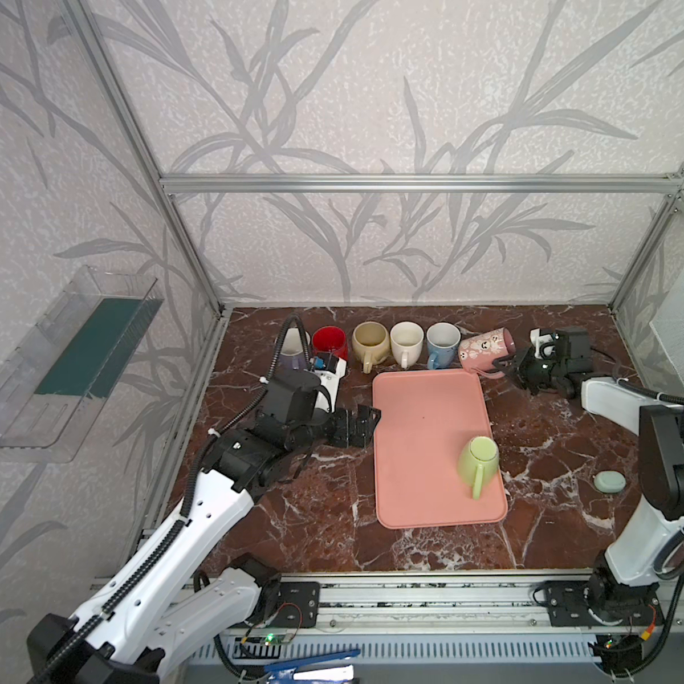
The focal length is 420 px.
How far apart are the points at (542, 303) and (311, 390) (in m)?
0.921
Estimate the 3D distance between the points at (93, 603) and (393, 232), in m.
0.922
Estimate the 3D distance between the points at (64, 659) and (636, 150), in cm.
121.9
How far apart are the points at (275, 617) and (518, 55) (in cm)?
111.9
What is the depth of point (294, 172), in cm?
96.4
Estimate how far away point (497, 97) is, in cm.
85.4
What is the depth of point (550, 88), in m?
0.842
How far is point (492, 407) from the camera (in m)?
1.026
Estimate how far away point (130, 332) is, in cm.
69.9
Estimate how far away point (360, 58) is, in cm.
79.4
